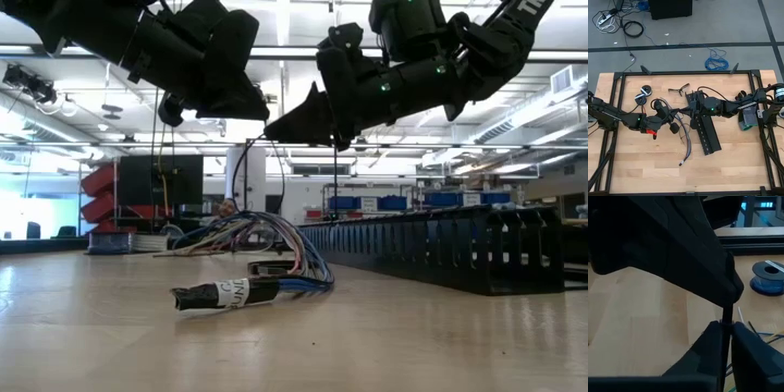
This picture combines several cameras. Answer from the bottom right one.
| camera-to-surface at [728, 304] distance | 10.7cm |
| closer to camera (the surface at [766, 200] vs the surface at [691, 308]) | The surface at [691, 308] |
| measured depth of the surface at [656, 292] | 38.4cm |
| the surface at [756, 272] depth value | 36.5cm |
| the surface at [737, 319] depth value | 32.4cm |
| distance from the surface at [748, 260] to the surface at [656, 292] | 22.3cm |
